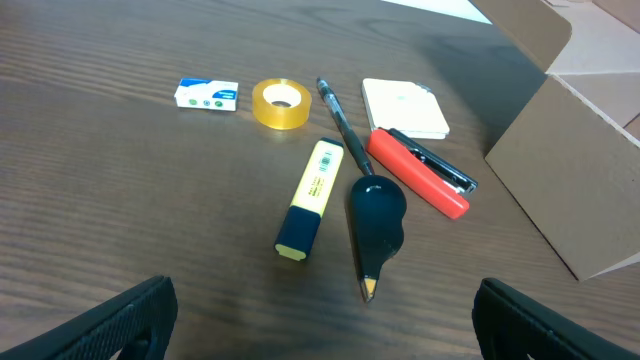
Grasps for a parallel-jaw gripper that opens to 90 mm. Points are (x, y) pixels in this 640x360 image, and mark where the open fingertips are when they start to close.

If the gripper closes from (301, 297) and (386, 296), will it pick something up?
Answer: No

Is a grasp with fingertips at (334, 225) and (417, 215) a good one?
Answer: Yes

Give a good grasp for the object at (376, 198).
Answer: [[339, 235], [411, 237]]

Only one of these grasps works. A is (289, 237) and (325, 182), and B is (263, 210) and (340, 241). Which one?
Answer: B

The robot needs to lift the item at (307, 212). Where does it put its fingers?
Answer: [[285, 186], [341, 205]]

